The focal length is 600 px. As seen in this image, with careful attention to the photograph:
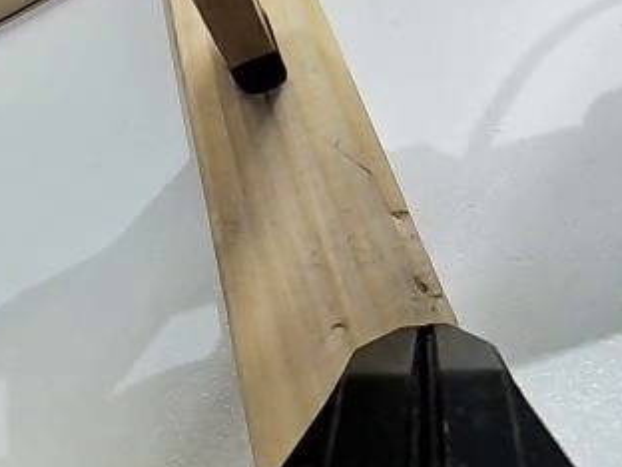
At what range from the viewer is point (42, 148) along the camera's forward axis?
0.576ft

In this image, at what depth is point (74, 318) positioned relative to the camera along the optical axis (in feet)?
0.46

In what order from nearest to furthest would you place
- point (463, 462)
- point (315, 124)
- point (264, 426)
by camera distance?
1. point (463, 462)
2. point (264, 426)
3. point (315, 124)

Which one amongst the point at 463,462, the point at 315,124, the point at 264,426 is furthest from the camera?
the point at 315,124

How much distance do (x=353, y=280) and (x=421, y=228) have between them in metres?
0.03

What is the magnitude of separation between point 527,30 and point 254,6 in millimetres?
74

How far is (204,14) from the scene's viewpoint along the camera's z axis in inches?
5.24

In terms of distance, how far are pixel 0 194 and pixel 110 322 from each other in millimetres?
55

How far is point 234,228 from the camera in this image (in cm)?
12.3

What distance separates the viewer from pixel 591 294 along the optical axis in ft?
0.37

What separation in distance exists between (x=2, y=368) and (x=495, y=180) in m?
0.11

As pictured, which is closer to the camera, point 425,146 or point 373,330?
point 373,330

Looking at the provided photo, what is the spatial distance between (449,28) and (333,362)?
0.11 m

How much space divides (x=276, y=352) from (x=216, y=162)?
0.05 m

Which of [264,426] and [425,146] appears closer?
[264,426]

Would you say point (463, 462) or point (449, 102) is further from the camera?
point (449, 102)

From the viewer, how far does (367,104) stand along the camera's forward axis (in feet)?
0.52

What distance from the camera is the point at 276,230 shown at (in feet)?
0.40

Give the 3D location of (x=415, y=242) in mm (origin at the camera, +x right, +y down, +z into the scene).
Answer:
(19, 2, 110)

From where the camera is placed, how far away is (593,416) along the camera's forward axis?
0.326 ft

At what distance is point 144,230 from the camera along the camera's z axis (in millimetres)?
151

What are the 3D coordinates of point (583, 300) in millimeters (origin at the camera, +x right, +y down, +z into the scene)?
(54, 13, 113)

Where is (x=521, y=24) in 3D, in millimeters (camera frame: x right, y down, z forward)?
(57, -56, 162)
